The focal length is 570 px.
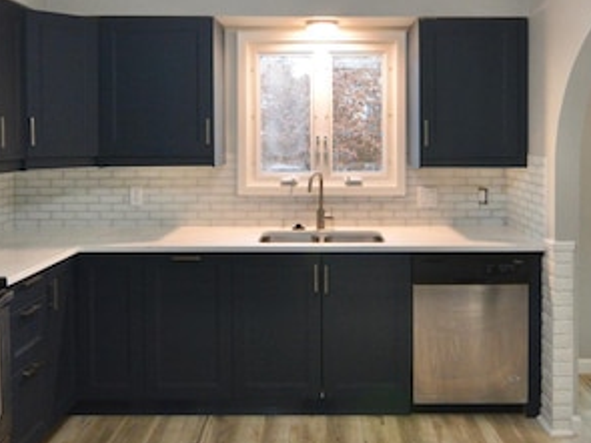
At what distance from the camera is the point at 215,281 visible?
3057mm

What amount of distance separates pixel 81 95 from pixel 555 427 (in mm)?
3003

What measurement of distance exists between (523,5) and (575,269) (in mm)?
1498

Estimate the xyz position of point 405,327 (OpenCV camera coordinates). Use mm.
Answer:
(577, 535, 3042)

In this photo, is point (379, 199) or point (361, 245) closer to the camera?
point (361, 245)

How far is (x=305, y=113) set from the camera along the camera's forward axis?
361cm

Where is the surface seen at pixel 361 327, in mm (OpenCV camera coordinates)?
(350, 536, 3062)

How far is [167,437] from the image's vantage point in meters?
2.99

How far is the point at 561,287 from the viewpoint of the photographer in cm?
287

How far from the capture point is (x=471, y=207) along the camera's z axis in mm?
3529

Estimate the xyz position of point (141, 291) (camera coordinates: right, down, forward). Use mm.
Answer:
(-791, 345, 3084)

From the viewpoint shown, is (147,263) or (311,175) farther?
(311,175)

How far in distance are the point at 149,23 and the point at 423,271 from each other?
2.03 m

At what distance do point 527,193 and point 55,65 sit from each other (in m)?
2.71

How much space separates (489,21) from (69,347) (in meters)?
2.82

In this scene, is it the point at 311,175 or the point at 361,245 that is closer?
the point at 361,245

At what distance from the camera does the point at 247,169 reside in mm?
3597

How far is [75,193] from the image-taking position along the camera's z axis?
11.8 feet

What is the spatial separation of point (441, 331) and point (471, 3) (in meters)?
1.84

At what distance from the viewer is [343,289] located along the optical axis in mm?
3036

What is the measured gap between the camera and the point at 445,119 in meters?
3.15
